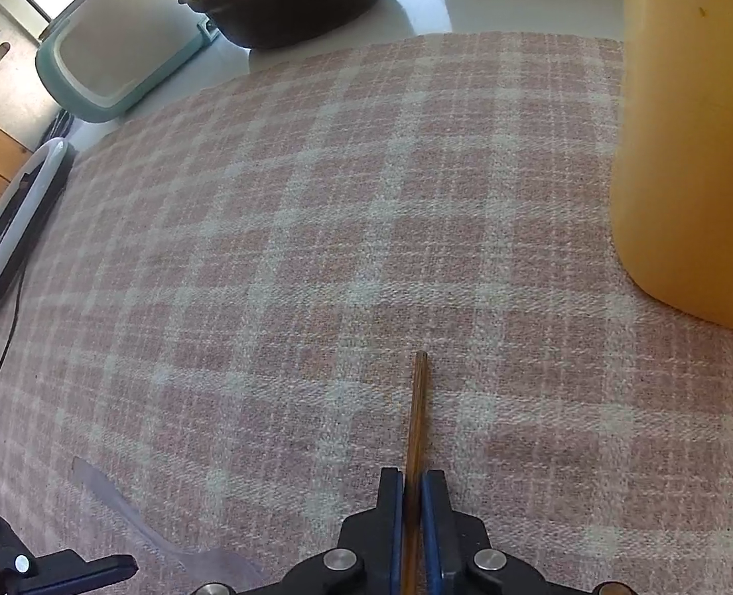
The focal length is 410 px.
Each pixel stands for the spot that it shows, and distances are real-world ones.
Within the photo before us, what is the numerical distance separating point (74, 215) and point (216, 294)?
235 millimetres

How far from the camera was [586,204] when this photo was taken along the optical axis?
0.141m

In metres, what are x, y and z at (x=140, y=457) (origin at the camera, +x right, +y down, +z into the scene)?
(-0.110, 0.070, 0.162)

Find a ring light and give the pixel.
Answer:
(13, 223)

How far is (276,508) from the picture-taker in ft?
0.429

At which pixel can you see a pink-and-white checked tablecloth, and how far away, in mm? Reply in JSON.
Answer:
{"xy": [282, 257], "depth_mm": 176}

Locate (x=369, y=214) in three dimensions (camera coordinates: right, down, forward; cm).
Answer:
(0.1, -3.5, 17.0)

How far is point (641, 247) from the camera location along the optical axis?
0.106m

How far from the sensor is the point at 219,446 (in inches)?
5.87

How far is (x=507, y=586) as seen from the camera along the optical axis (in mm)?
60

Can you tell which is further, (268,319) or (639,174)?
(268,319)

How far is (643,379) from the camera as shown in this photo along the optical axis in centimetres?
10.9

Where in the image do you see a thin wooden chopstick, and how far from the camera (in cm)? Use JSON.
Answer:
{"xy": [417, 415], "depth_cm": 12.6}

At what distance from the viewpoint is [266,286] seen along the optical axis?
0.566 feet

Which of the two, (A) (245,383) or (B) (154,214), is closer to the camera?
(A) (245,383)

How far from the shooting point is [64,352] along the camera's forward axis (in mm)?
219

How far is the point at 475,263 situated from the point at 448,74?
12.4 cm

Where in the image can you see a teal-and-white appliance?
(115, 58)

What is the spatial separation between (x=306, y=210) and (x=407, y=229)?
0.050 meters
